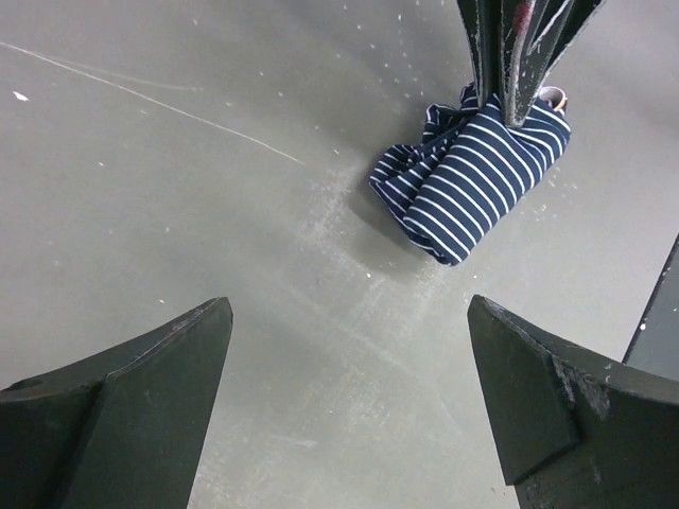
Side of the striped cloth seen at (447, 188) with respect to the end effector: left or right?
Right
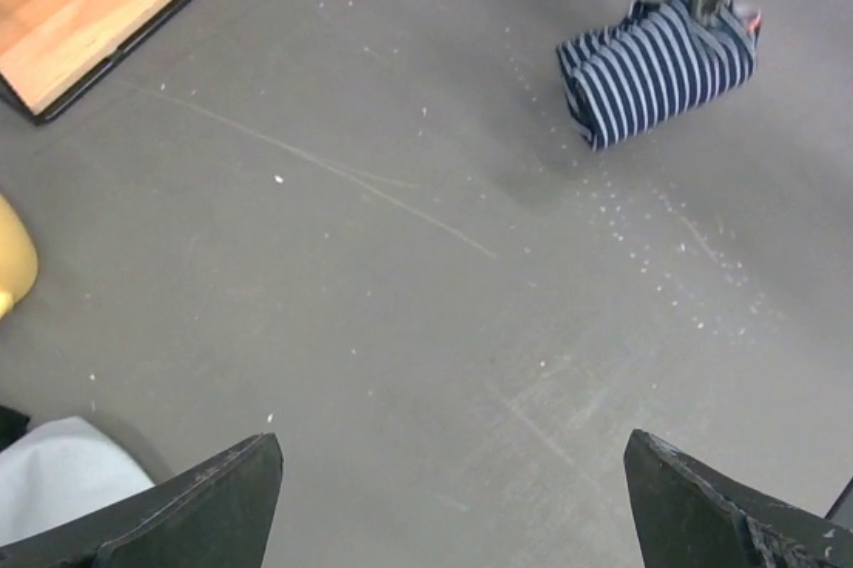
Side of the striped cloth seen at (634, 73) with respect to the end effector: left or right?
Right
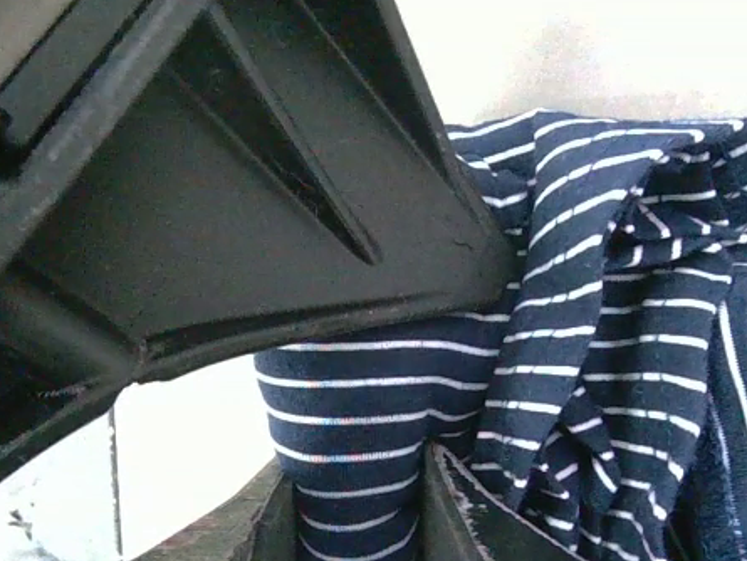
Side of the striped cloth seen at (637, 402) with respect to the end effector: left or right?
Right
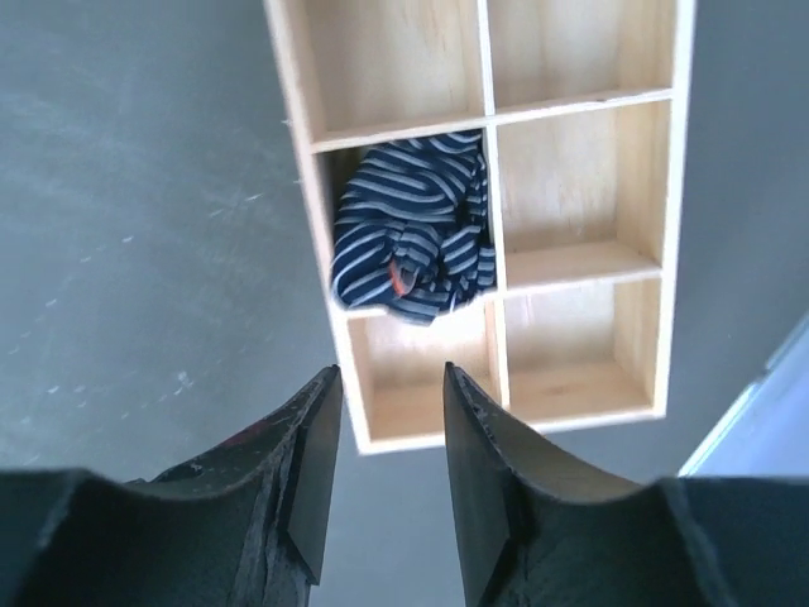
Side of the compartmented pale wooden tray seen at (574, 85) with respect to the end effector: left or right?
Right
